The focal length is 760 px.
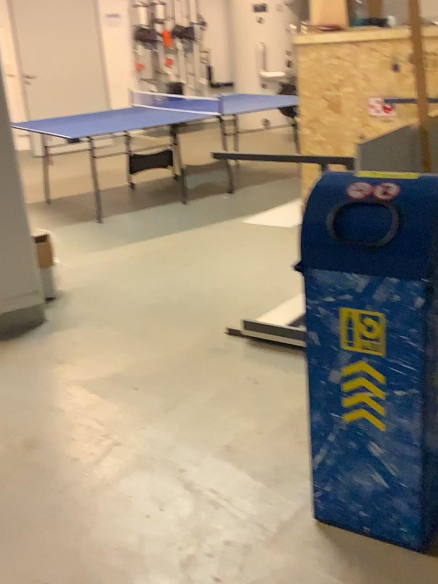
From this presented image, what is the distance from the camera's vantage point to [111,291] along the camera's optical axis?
4.77 metres

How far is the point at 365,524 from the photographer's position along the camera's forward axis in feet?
7.55

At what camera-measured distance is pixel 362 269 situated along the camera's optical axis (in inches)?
79.6

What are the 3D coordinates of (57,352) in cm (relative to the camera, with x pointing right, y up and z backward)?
(-82, -31, -392)

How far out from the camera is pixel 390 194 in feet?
6.51

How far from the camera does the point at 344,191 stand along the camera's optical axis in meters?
2.06

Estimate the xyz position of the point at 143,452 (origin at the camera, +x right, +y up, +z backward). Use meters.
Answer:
(-0.28, -0.61, -2.90)

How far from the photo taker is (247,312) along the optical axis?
417 centimetres

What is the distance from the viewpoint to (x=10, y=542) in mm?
2448

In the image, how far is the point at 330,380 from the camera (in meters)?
2.21

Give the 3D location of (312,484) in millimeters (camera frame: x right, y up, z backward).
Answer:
(292, -606, -2390)

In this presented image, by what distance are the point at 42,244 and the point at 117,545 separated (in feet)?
7.59

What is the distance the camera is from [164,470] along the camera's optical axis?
2770 mm

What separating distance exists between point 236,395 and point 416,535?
1.20m
